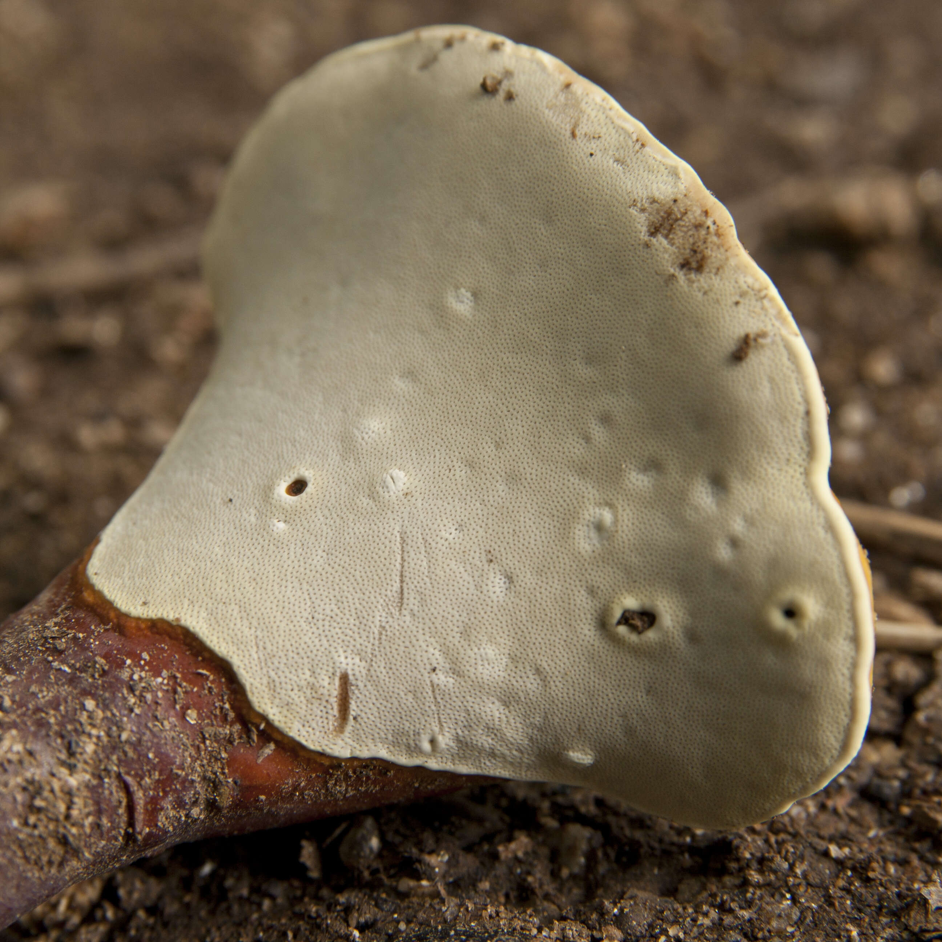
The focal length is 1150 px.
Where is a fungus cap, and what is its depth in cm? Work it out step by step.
Location: (507, 451)
Edge pixels: (269, 107), (756, 818)
Size in the image = √((756 - 269)² + (818 - 107)²) = 862 px
Physical size ≈ 6.2 cm
Distance from the camera = focal length × physical size / size in the image = 1150 × 6.2 / 862 = 8.3 cm
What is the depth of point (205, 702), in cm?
8.3
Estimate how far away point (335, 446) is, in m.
0.086
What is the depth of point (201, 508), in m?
0.087
